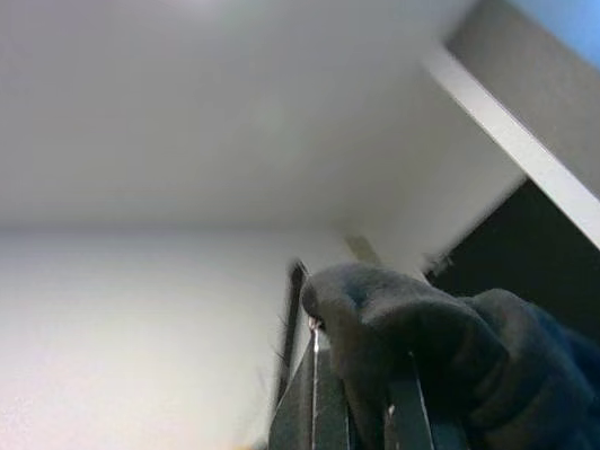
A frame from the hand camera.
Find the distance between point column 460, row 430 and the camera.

Its depth is about 6.7 centimetres.

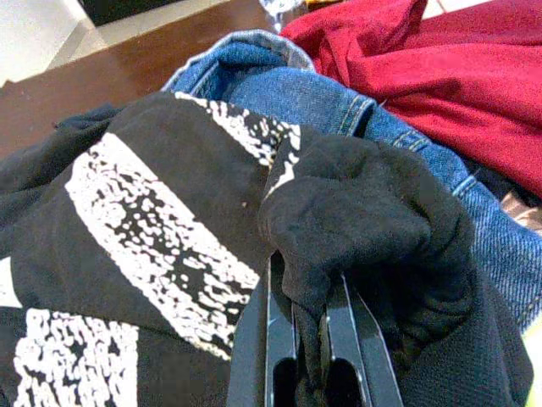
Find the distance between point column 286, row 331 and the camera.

Its depth is about 7.1 centimetres.

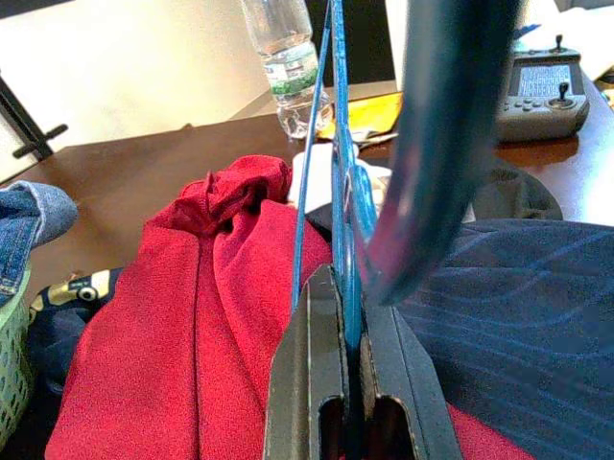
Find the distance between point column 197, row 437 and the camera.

Its depth is about 14.4 centimetres.

